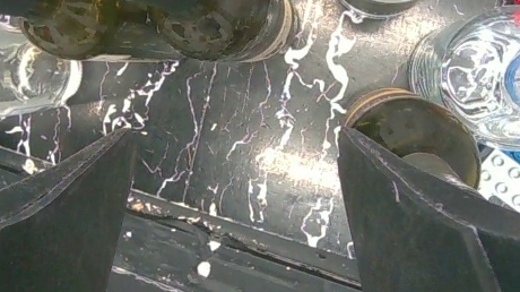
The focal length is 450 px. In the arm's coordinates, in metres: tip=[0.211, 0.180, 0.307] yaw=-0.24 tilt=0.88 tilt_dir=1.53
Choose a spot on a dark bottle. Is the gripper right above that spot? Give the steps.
Dark bottle: at (214, 2)
Going straight down, the gripper lands at: (308, 100)
Offset right in the picture ≈ -0.030 m
Offset up in the picture ≈ 0.061 m
Picture right, in the arm's axes = (cos(yaw), sin(yaw)) = (cos(-0.24), sin(-0.24)) = (0.971, -0.238)
Picture up, in the arm's axes = (-sin(yaw), cos(yaw)) = (0.238, 0.971)
Move = offset right × picture right + offset up × picture up = -0.030 × (0.971, -0.238) + 0.061 × (0.238, 0.971) = (-0.015, 0.066) m
Target = tip + move = (0.211, 0.180) + (-0.015, 0.066) = (0.196, 0.246) m
Length of the move = √((-0.015)² + 0.066²) = 0.068 m
Lined up (within 0.02 m)? 0.068 ≥ 0.02, so no
